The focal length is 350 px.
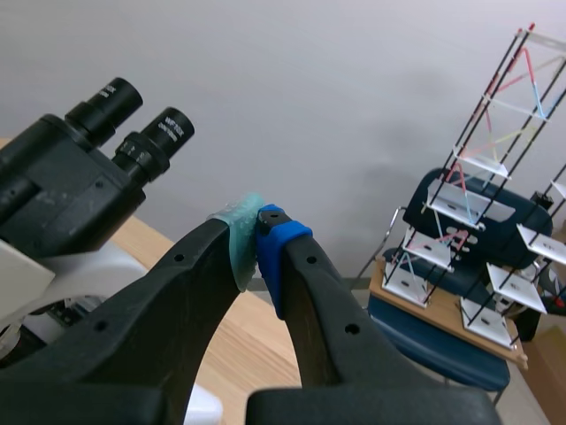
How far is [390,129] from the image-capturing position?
4.047 feet

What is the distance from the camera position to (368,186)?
1.373 metres

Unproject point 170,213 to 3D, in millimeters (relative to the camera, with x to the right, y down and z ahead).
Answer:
(-436, 12, 1273)

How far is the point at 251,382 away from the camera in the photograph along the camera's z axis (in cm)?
48.2

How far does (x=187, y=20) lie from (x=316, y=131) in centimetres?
51.1

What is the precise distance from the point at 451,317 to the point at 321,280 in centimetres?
120.6

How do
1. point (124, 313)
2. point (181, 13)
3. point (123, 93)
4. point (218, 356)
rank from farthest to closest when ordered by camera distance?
point (181, 13) > point (218, 356) > point (123, 93) > point (124, 313)

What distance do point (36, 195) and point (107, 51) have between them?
0.916 meters

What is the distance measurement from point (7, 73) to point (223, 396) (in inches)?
39.63

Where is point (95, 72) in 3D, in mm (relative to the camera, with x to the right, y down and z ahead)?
(-536, -385, 950)

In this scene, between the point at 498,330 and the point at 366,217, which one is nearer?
the point at 498,330

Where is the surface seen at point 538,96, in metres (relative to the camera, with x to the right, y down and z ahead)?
(0.760, -0.349, 1.040)

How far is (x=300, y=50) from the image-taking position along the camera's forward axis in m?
1.016

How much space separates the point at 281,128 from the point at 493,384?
3.295ft

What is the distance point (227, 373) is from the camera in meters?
0.486

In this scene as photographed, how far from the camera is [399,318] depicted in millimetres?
1091

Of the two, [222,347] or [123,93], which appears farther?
[222,347]

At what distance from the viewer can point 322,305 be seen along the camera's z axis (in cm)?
7.2

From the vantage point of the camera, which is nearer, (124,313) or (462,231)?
(124,313)

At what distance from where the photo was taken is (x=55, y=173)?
200 mm

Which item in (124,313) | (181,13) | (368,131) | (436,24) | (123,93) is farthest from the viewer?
(368,131)

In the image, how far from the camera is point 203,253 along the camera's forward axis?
0.297 feet

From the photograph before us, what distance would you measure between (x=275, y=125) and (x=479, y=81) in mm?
716
